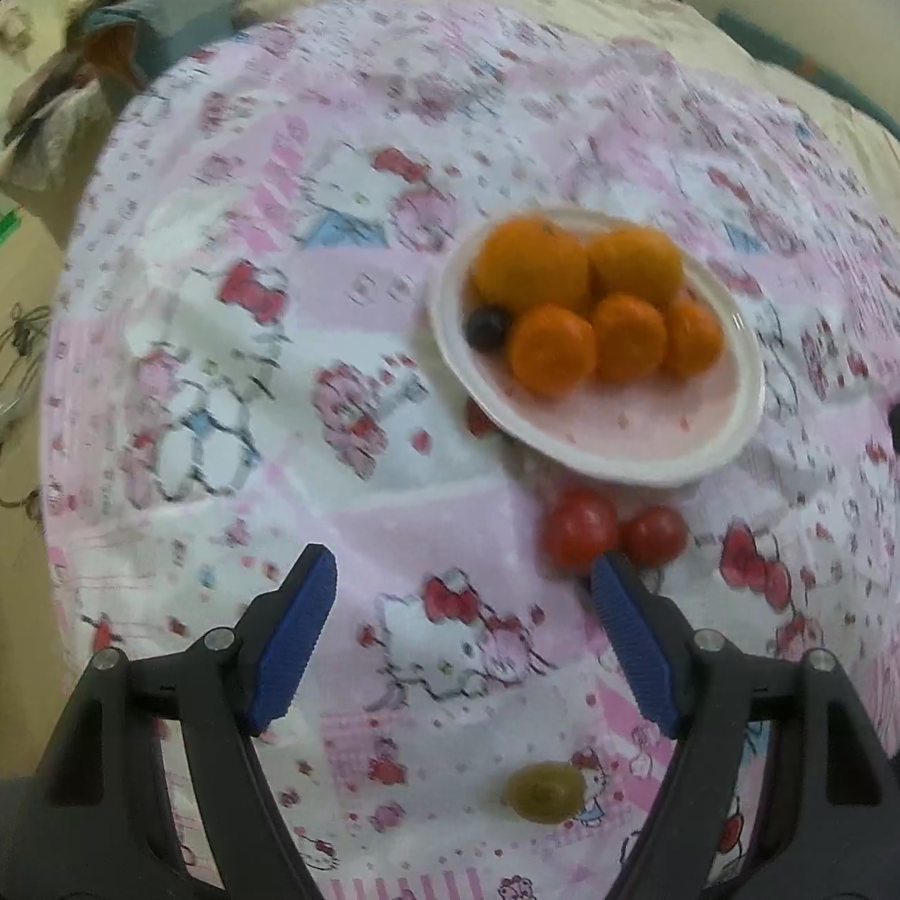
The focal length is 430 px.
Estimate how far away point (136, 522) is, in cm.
15.2
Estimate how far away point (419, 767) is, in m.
0.132
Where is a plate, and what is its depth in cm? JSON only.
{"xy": [659, 431], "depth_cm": 21.0}
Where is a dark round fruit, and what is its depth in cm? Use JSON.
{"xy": [488, 324], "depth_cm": 20.9}
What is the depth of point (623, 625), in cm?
8.9
